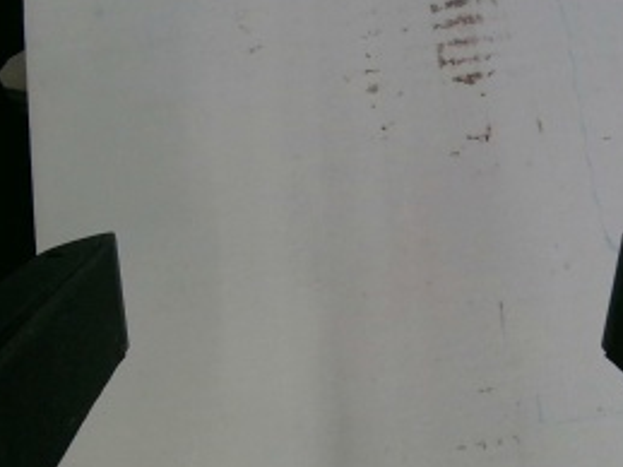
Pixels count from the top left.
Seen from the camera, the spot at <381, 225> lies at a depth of 11 in.
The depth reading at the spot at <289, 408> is 11 in.
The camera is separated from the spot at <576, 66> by 12 in.
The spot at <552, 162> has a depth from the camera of 11 in.
